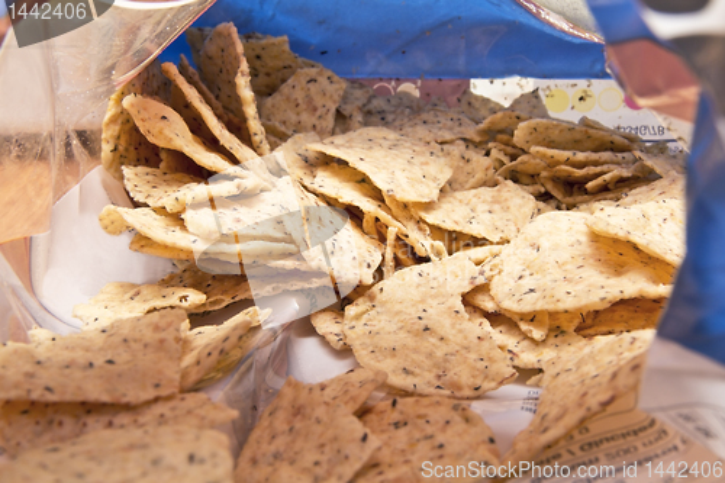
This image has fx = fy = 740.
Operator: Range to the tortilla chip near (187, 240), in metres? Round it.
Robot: Approximately 0.21 metres.
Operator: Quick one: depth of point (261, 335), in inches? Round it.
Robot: Approximately 8 inches.
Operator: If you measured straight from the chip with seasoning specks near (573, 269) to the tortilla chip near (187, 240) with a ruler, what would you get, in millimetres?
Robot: Approximately 113 millimetres.
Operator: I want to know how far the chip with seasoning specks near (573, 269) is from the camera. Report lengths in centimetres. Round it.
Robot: Approximately 22 centimetres.
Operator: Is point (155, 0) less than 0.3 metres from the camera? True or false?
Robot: True.
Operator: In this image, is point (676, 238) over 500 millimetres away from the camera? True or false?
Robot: False.
